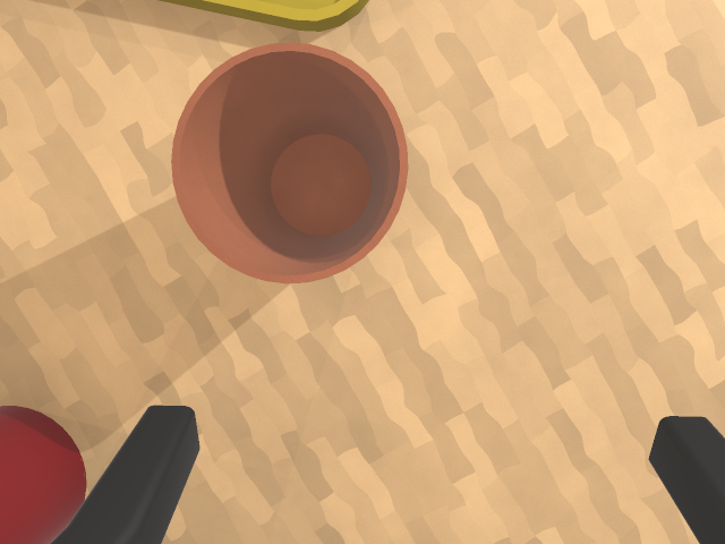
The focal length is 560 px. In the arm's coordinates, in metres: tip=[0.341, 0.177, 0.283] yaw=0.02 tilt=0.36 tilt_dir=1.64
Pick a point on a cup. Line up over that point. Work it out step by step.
Cup: pixel (289, 162)
Where the gripper would land: (398, 296)
Error right in the image ≈ -0.061 m
Error up in the image ≈ 0.073 m
Image right, in the arm's axes = (cos(yaw), sin(yaw)) = (cos(0.02), sin(0.02)) = (1.000, 0.020)
Image up, in the arm's axes = (-sin(yaw), cos(yaw)) = (-0.020, 1.000)
Move = error right * image right + error up * image up = -0.061 * (1.000, 0.020) + 0.073 * (-0.020, 1.000) = (-0.062, 0.072) m
Target = tip + move = (0.341, 0.177) + (-0.062, 0.072) = (0.279, 0.249) m
Length of the move = sqrt((-0.062)^2 + 0.072^2) = 0.095 m
Lined up already (within 0.02 m)? 0.095 >= 0.02, so no
